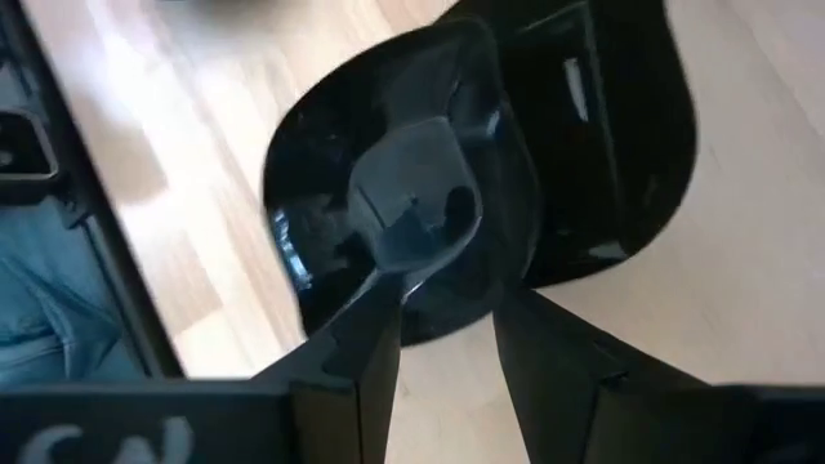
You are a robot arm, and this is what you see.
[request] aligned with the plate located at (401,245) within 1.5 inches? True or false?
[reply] True.
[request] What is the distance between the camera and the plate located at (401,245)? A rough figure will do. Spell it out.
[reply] Five inches.
